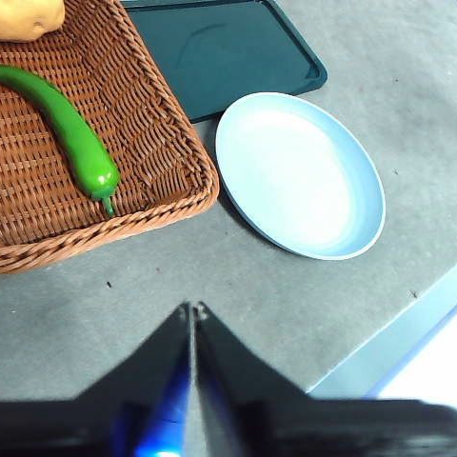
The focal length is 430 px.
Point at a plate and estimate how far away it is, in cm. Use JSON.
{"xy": [357, 239], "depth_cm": 43.8}
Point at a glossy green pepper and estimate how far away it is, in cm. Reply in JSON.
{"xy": [62, 124], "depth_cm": 33.5}
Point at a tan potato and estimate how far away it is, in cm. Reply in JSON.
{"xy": [9, 14], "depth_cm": 35.4}
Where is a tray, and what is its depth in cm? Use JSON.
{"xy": [299, 71], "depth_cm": 54.8}
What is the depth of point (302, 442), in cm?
5.2
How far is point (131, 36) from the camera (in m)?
0.378
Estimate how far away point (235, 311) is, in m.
0.366
